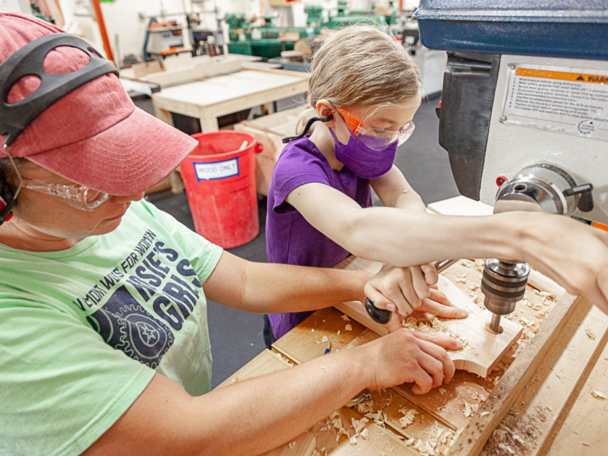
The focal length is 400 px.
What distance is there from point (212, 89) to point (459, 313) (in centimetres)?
291

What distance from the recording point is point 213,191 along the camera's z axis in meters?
2.68

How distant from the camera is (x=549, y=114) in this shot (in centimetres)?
61

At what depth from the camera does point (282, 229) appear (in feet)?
4.05

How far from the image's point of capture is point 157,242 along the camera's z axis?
1.05 meters

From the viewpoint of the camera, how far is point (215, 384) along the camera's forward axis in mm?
2018

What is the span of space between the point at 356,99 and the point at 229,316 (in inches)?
70.6

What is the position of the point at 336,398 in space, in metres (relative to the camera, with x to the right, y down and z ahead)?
(0.07, 0.36, 0.83)

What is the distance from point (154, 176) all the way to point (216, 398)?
429 mm

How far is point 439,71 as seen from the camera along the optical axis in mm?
5845

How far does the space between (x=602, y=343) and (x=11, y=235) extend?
1346 millimetres

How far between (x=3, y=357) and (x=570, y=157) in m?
0.92

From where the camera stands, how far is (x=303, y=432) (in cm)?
81

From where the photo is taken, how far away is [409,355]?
0.89 m

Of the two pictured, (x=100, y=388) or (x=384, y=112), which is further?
(x=384, y=112)

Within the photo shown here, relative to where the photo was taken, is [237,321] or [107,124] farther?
[237,321]

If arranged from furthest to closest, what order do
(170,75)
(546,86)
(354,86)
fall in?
(170,75) > (354,86) > (546,86)

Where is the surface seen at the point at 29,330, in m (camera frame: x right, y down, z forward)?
(-0.44, 0.17, 0.64)

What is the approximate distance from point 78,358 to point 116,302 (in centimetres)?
20

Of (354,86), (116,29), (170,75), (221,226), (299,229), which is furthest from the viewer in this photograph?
(116,29)

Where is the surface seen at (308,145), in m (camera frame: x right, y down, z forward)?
(0.01, -0.24, 1.15)

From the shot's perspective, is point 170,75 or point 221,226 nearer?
point 221,226

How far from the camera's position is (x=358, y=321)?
1.09 m
